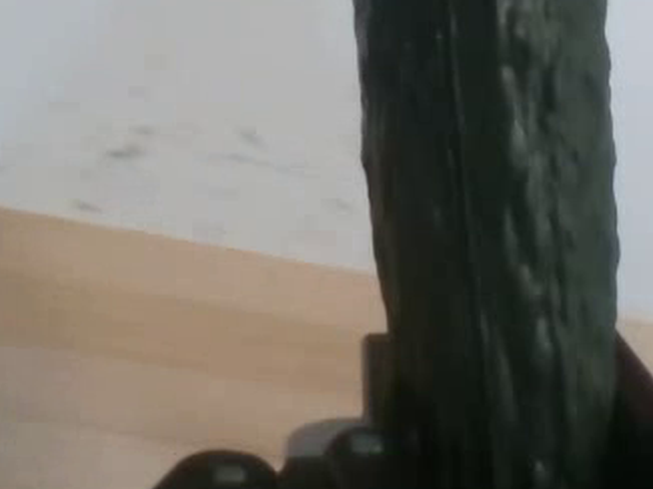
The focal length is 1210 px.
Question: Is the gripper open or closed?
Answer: The gripper's jaws can't be seen clearly enough to tell whether it is open or closed.

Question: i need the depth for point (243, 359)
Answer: 396 millimeters

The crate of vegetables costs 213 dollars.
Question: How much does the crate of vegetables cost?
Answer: 213 dollars

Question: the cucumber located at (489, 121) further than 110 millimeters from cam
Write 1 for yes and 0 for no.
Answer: 1

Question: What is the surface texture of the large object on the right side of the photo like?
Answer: Bumpy with lengthwise ridges

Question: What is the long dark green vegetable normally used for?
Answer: It is normally eaten as food, often sliced into salads.

